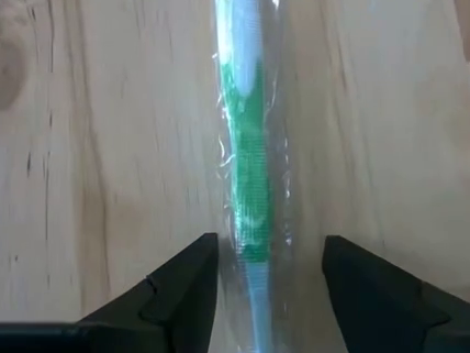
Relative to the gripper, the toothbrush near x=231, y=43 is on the left.
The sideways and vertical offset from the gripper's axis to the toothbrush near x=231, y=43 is 1.3 centimetres to the left and 6.2 centimetres up.
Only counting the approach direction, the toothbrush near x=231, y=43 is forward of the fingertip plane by 2.7 centimetres.
